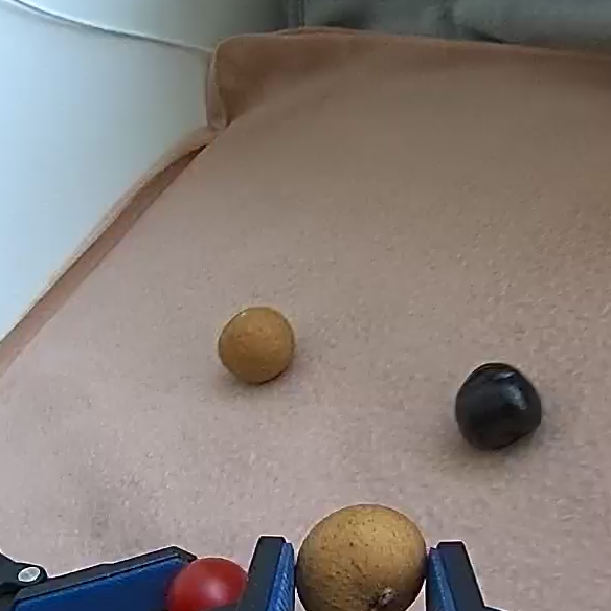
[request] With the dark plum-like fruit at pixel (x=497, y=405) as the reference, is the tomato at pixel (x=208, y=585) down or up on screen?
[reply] Down
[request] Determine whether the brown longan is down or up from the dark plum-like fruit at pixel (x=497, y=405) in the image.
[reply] Down
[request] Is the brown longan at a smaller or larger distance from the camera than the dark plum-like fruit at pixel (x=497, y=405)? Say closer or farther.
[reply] Closer
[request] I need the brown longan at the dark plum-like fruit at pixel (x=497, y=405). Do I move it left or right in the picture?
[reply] Right
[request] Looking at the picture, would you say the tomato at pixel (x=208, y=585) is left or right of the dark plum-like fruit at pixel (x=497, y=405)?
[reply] Left
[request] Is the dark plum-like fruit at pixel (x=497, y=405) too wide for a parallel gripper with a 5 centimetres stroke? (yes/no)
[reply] No
